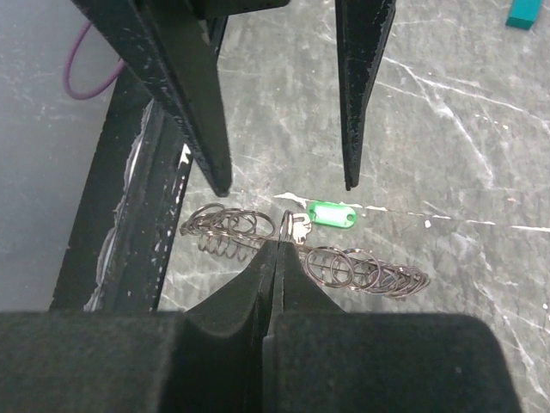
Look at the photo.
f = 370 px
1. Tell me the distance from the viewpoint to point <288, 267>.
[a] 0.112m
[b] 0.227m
a
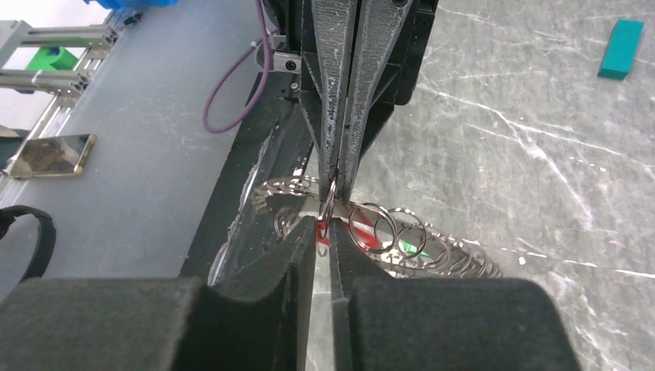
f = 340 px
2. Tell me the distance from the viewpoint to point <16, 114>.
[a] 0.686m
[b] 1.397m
a
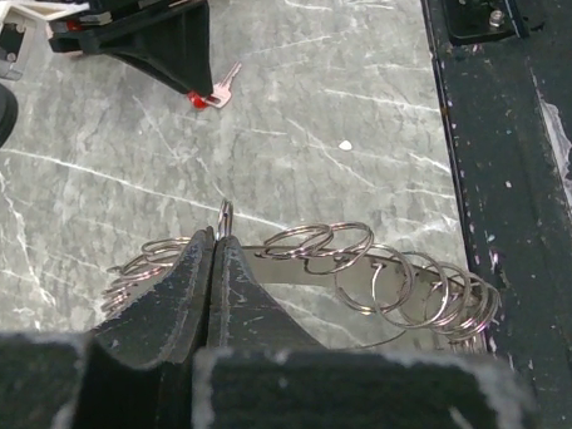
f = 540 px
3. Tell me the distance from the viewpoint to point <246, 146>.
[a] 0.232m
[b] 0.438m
b
